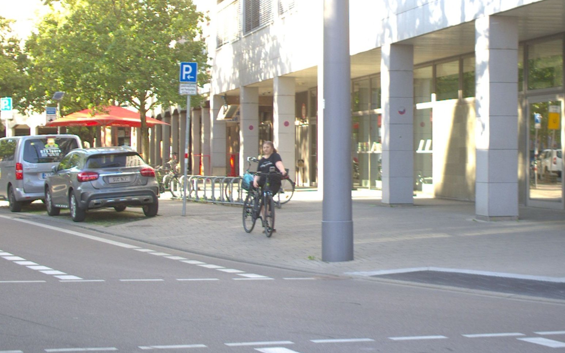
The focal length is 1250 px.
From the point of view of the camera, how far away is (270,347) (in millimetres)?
8348

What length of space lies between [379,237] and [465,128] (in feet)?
46.1

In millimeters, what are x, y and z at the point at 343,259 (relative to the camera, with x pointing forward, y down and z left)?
(15609, 1030, -763)

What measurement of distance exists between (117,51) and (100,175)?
1602cm

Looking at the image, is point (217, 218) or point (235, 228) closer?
point (235, 228)

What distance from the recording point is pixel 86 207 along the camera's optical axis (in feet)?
82.9

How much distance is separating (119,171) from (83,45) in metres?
16.1

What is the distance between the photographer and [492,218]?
20.0m

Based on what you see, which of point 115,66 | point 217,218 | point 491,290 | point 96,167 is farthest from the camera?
point 115,66

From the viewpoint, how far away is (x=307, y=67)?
4337cm

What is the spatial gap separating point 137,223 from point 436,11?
8.18 metres

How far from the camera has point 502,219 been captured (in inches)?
784

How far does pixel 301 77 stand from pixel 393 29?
11.6 m

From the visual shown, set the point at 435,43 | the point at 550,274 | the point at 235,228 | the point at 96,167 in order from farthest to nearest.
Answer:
the point at 435,43, the point at 96,167, the point at 235,228, the point at 550,274

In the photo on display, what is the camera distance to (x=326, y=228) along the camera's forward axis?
19197mm

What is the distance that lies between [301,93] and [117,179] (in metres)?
15.2

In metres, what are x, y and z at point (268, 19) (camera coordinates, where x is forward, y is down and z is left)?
(42.83, -5.33, 0.50)

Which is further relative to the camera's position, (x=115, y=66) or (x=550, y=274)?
(x=115, y=66)

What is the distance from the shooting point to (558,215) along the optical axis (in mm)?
20331

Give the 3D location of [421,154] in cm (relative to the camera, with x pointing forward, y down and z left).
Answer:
(3514, -63, -391)

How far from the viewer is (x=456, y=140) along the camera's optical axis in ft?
104

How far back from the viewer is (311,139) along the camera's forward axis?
49.5 meters

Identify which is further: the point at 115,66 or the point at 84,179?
the point at 115,66
